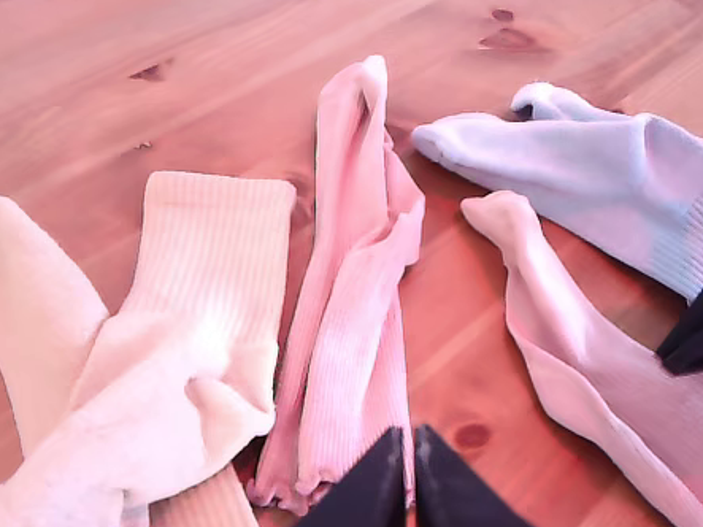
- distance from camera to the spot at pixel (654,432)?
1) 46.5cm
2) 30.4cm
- 2
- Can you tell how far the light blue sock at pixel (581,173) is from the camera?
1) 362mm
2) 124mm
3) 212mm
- 1
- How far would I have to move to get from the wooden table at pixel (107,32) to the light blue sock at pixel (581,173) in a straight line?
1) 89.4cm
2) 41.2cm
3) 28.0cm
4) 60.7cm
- 3
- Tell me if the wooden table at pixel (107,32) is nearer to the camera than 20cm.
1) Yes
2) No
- 2
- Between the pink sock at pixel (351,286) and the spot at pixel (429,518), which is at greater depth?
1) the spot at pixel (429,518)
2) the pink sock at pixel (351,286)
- 2
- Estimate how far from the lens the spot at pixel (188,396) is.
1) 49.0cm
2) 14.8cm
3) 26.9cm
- 3
